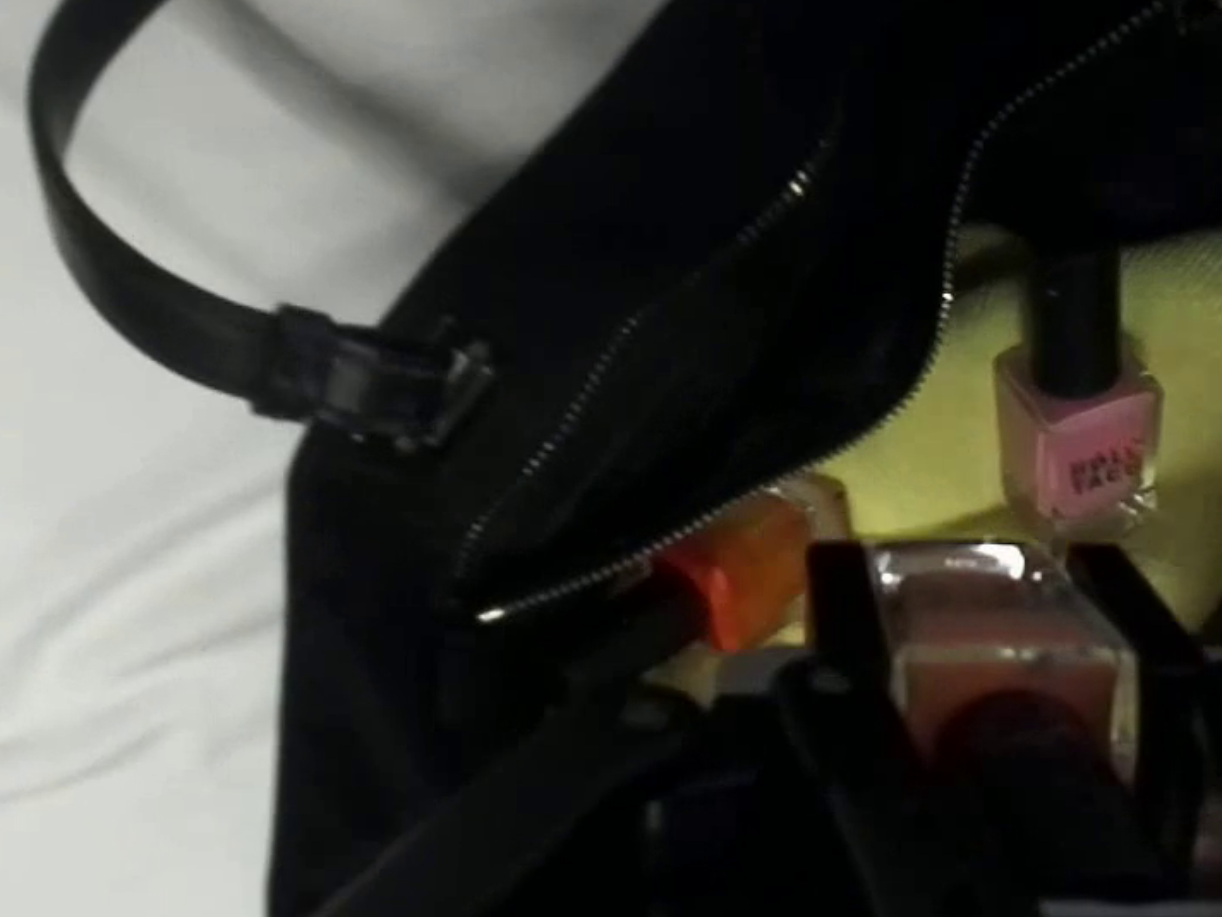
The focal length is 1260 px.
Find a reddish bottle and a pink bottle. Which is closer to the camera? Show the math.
Reddish bottle: at (1003, 656), depth ≈ 13.7 cm
Pink bottle: at (1078, 452), depth ≈ 26.2 cm
Compare the depths: 13.7 < 26.2
Closer to the camera: reddish bottle
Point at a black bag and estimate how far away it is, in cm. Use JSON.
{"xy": [651, 291], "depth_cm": 22.3}
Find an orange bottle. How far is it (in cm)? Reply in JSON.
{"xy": [752, 574], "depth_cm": 27.7}
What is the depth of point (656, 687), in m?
0.12
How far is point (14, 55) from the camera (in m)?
0.27
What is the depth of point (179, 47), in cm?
27.2
